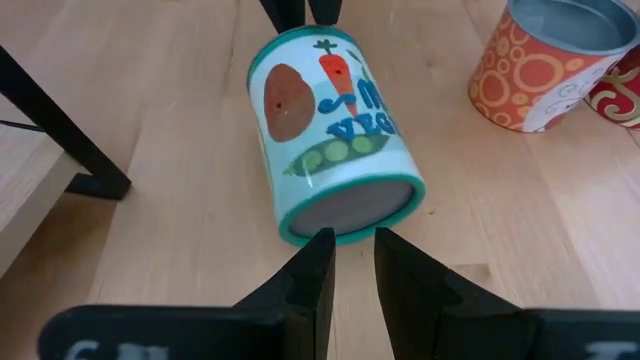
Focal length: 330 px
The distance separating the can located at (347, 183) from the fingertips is 19 millimeters.
